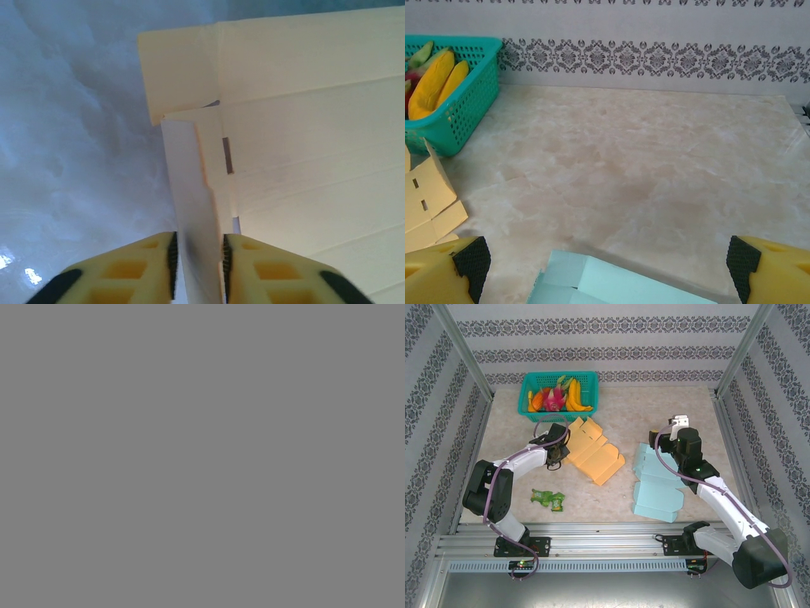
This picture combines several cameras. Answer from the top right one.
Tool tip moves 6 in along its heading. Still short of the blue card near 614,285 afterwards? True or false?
False

